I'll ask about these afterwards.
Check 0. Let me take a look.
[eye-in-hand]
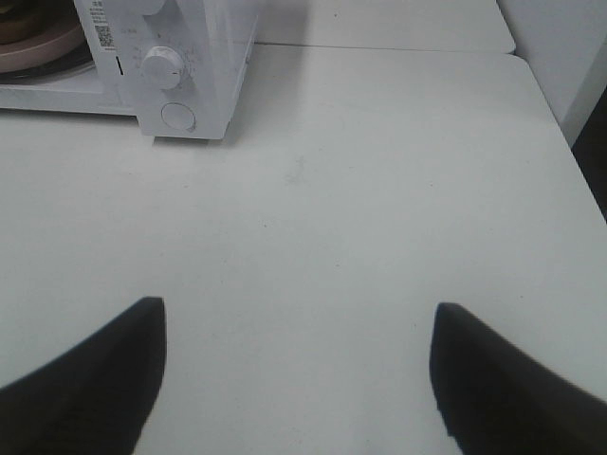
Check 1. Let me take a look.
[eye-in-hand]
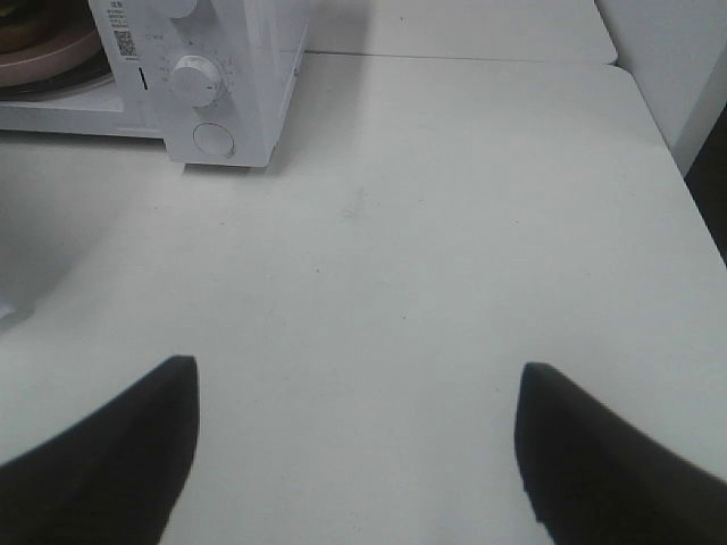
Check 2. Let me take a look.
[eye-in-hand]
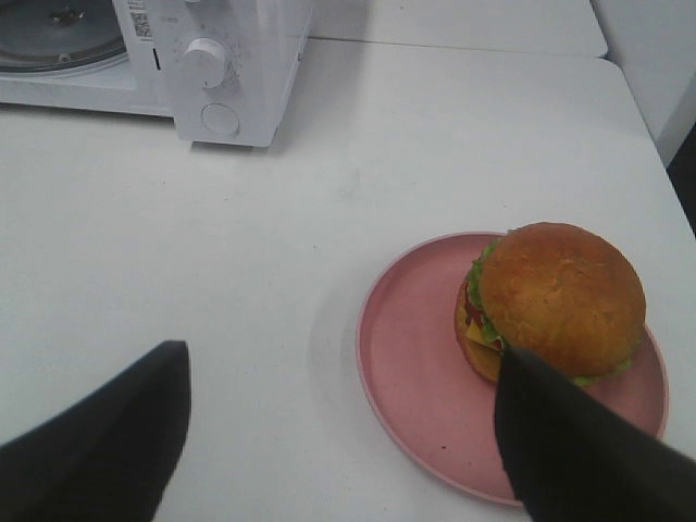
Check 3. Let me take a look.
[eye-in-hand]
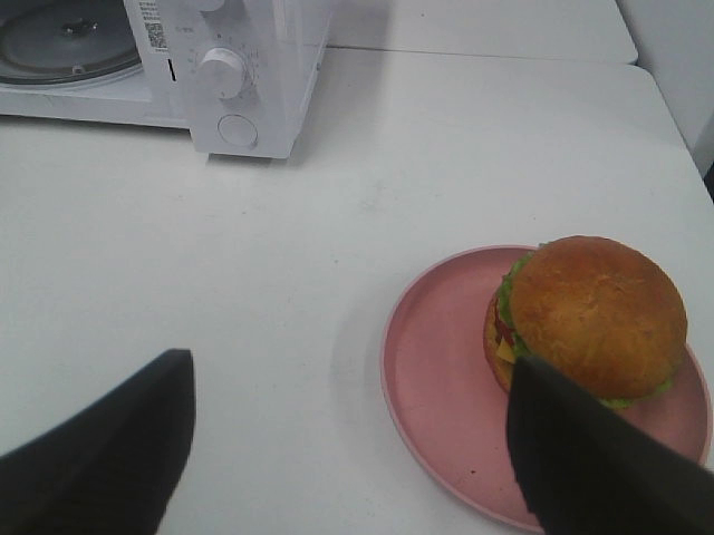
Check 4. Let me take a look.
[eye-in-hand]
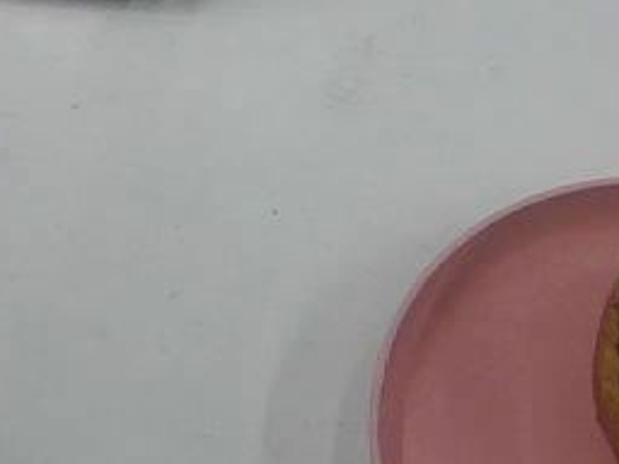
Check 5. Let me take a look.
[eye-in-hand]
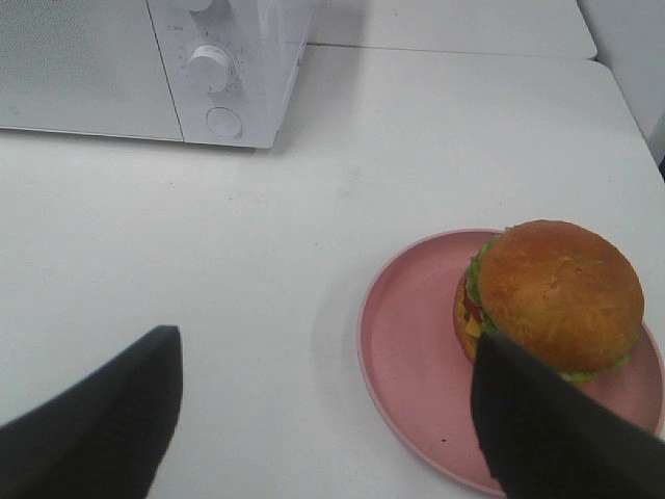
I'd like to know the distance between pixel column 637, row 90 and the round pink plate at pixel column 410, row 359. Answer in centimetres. 42.9 cm.
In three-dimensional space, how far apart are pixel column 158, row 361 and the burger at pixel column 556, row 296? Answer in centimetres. 25.3 cm.
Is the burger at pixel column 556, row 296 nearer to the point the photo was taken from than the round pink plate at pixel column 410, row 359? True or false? True.
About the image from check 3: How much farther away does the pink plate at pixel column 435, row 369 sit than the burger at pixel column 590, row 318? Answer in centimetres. 10.1 cm.
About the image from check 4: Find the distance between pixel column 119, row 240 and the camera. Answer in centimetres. 45.7 cm.
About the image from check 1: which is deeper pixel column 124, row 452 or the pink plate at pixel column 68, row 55 The pink plate at pixel column 68, row 55.
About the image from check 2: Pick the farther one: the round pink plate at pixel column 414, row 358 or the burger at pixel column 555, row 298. The round pink plate.
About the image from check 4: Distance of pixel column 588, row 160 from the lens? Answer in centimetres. 48.1 cm.
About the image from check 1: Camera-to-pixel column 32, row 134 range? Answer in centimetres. 57.9 cm.
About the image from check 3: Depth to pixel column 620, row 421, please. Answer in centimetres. 9.4 cm.
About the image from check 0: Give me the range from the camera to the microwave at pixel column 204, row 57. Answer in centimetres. 45.0 cm.
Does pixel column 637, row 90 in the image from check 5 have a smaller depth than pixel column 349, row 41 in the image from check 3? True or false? True.
